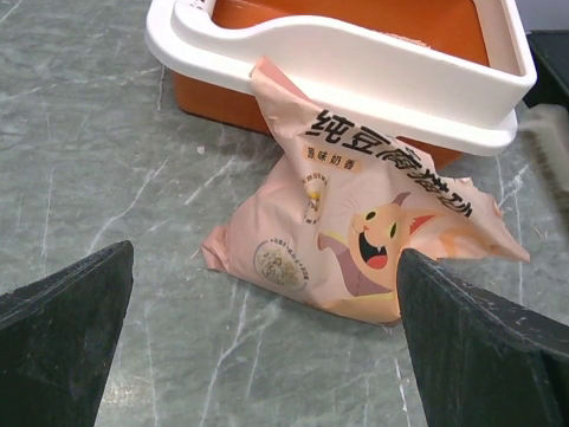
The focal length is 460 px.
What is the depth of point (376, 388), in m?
0.41
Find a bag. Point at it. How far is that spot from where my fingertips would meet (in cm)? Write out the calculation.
Where the fingertips would meet: at (263, 255), depth ≈ 14.9 cm
Bag: at (350, 196), depth ≈ 35.4 cm
Forward = object depth - fingertip depth = 35.4 - 14.9 = 20.5 cm
Right of the fingertips ≈ 5.8 cm
Down from the fingertips ≈ -2.0 cm
Total distance = √(forward² + right² + down²) = √(20.5² + 5.8² + (-2.0)²) = 21.4 cm
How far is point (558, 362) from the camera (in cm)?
6.2
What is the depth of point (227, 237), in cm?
41.8
